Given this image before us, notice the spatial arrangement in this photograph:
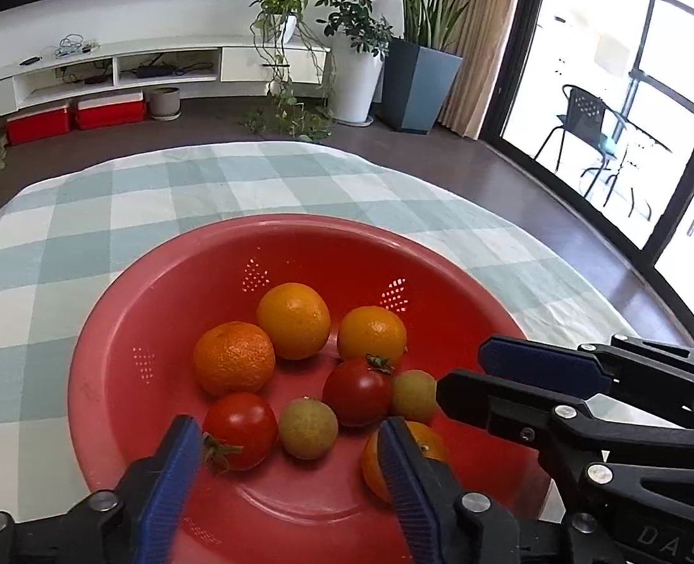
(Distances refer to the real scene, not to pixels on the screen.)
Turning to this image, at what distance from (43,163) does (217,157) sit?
1.477m

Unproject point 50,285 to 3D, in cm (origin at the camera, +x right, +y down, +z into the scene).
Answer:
(-19.1, -0.3, 20.1)

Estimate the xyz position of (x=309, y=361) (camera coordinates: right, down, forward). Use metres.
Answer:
(-0.020, 0.043, 0.208)

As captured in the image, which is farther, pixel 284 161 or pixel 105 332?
pixel 284 161

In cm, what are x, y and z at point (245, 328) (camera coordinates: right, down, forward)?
(-4.6, 2.1, 17.4)

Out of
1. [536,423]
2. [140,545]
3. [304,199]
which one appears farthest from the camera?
[304,199]

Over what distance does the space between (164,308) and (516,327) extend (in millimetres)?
169

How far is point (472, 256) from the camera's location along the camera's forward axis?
33.5cm

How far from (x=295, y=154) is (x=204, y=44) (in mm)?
1553

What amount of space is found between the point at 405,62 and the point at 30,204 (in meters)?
2.099

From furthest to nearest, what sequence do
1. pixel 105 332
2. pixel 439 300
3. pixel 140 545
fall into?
pixel 439 300 → pixel 105 332 → pixel 140 545

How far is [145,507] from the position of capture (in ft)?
0.205

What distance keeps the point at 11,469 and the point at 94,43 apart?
2149mm

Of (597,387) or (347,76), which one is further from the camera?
(347,76)

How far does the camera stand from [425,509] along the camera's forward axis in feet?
0.236

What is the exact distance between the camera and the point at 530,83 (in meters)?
2.284

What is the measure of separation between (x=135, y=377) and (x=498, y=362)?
0.152 m

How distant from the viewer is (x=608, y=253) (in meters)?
1.814

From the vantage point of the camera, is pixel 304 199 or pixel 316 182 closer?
pixel 304 199

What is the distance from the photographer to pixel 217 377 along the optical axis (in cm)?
15.8

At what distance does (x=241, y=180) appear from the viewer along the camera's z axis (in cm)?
35.0

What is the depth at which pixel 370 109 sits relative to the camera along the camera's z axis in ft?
7.424

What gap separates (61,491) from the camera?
11.6cm
